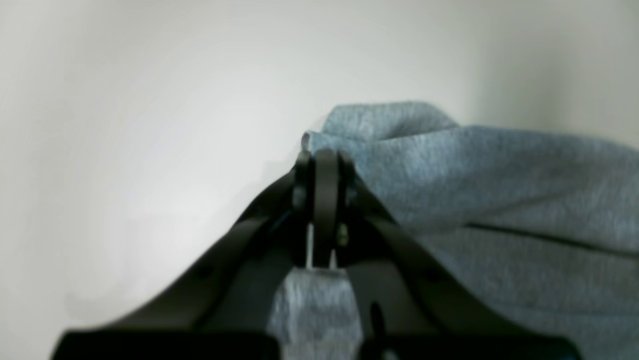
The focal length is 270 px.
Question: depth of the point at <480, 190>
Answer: 17.2 centimetres or so.

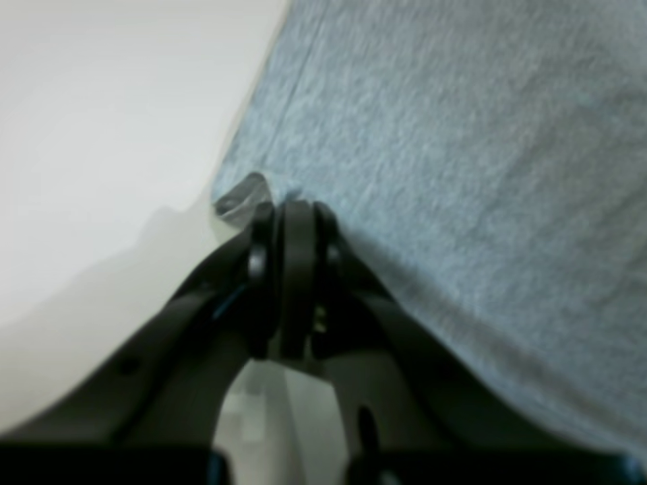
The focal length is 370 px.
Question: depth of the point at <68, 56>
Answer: 14.9 centimetres or so.

